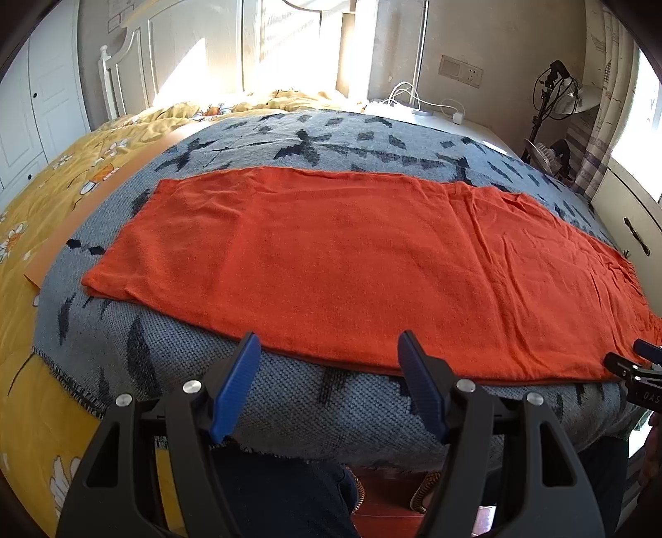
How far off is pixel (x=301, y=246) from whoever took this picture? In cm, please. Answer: 19.3 cm, roughly.
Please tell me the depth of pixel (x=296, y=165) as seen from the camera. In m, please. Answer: 0.294 m.
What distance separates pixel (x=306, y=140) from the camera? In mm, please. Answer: I'd estimate 349 mm.
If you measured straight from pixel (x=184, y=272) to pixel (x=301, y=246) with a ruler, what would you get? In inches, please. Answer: Around 3.6 in, point to point.
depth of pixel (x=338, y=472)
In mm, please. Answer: About 197 mm from the camera.
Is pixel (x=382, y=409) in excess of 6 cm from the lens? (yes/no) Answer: Yes.
